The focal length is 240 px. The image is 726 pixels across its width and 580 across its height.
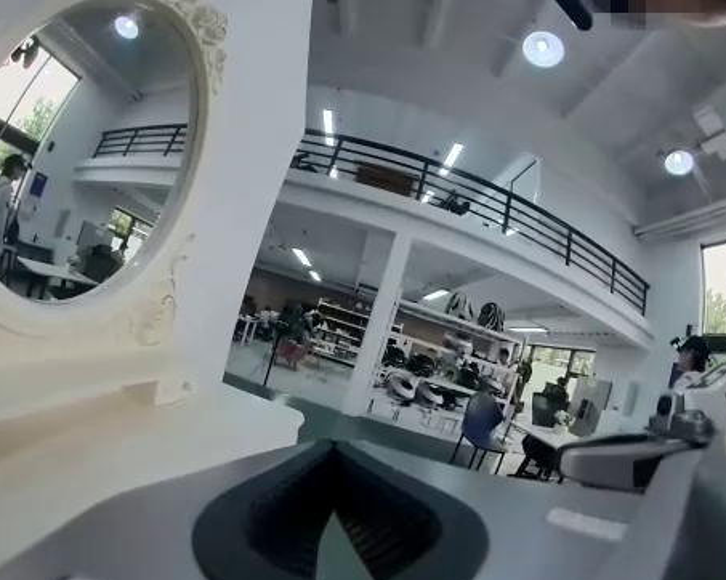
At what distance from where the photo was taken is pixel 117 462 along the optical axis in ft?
0.62

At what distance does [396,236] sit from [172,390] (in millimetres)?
2800

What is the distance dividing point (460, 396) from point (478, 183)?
9.812 feet

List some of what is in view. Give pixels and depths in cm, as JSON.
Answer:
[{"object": "tabletop", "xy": [121, 462], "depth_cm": 19.3}]

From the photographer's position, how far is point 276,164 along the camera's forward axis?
0.98m

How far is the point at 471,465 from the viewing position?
2.08 metres

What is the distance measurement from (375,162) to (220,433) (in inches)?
143.93

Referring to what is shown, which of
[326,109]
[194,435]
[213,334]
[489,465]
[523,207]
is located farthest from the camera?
[326,109]

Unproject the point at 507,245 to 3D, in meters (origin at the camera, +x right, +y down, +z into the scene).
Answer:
(1.847, -0.600, 2.976)

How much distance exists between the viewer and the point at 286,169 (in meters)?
1.16

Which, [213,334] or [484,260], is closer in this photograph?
[213,334]

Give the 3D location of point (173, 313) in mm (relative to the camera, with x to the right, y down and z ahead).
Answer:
(-483, 45, 511)

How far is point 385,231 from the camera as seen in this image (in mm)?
3043

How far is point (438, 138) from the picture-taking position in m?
4.13

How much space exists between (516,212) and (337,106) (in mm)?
3454

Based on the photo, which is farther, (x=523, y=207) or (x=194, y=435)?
(x=523, y=207)

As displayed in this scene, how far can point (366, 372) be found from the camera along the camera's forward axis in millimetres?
2720

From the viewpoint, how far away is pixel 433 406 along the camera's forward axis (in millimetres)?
2846
